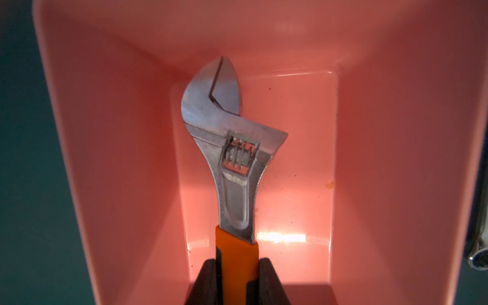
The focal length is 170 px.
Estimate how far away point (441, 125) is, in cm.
6.3
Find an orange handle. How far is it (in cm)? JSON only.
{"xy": [238, 254], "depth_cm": 7.6}
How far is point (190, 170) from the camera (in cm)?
14.9
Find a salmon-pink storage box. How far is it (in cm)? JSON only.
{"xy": [365, 76], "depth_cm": 10.0}
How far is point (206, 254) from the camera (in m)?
0.162
